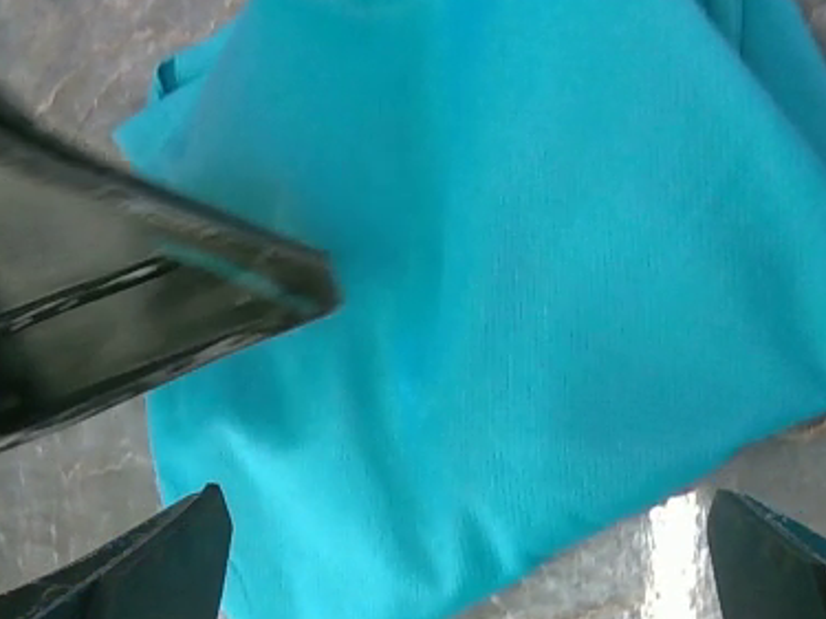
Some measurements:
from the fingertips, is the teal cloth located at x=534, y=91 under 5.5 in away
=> yep
